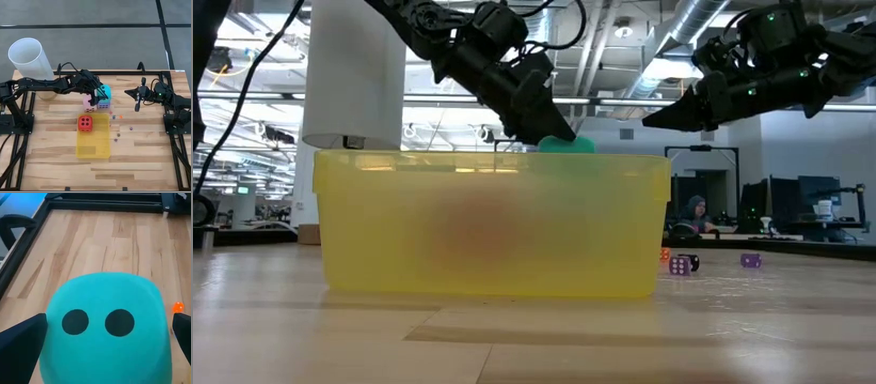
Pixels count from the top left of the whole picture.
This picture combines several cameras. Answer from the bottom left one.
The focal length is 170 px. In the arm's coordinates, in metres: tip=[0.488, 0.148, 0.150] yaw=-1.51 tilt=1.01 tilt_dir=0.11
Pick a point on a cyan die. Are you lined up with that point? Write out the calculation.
Cyan die: at (108, 325)
Where the gripper would land if it went straight down: (112, 320)
Offset right in the picture: about -0.002 m
Offset up in the picture: about -0.005 m
Picture right, in the arm's axes = (cos(yaw), sin(yaw)) = (cos(-1.51), sin(-1.51)) = (0.061, -0.998)
Picture up, in the arm's axes = (-sin(yaw), cos(yaw)) = (0.998, 0.061)
Move = offset right * picture right + offset up * picture up = -0.002 * (0.061, -0.998) + (-0.005) * (0.998, 0.061) = (-0.005, 0.002) m
New position = tip + move = (0.488, 0.148) + (-0.005, 0.002) = (0.483, 0.150) m
Length of the move = sqrt((-0.005)^2 + 0.002^2) = 0.005 m
Lined up (within 0.02 m)? 0.005 < 0.02, so yes
